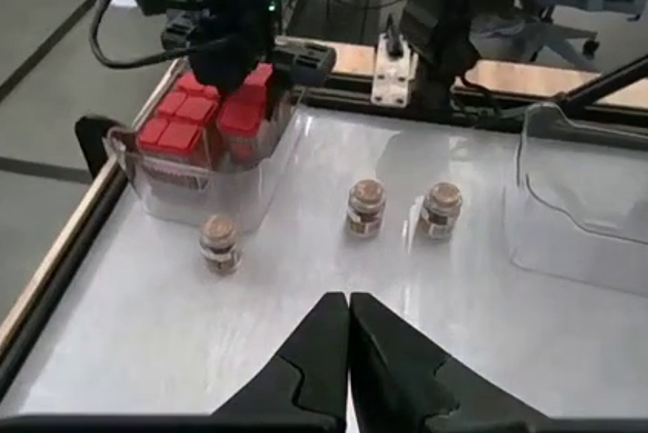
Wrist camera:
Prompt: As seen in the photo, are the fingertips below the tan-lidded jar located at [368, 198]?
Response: yes

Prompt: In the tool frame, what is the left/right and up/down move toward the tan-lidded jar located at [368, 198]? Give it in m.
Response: 0.06 to the right, 0.09 down

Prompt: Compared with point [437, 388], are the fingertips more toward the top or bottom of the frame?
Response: top

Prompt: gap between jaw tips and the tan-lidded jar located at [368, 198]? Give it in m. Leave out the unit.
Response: 0.43

